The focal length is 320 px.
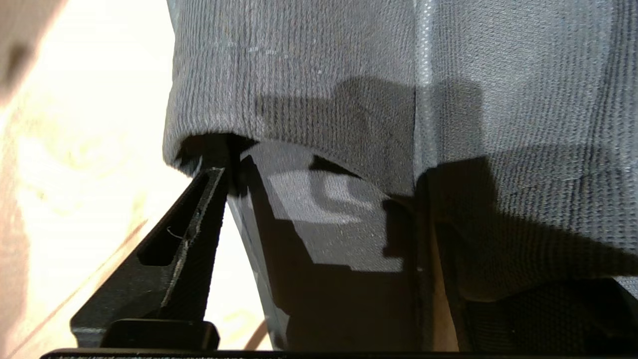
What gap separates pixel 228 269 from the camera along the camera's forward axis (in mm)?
169

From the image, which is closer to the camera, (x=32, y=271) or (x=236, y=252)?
(x=236, y=252)

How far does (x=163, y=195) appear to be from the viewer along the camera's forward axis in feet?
0.557

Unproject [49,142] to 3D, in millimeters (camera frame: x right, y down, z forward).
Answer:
(-158, -22, 185)

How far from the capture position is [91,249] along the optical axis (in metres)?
0.189

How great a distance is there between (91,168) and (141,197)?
0.120ft

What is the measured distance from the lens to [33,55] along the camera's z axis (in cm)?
17.9

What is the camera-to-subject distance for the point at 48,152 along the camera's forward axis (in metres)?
0.187

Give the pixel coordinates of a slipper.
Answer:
(299, 75)

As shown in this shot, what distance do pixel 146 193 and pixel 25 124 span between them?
0.092 metres

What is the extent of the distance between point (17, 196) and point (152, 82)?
0.413 ft

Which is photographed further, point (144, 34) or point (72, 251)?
point (72, 251)

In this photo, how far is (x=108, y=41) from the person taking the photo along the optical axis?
164 mm

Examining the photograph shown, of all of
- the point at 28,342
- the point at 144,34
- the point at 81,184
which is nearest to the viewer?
the point at 144,34

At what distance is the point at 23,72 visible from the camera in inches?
7.20

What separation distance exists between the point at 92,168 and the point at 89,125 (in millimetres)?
24

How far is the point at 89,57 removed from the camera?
0.554 feet

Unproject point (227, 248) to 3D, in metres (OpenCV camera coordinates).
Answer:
(-0.048, 0.035, 0.167)
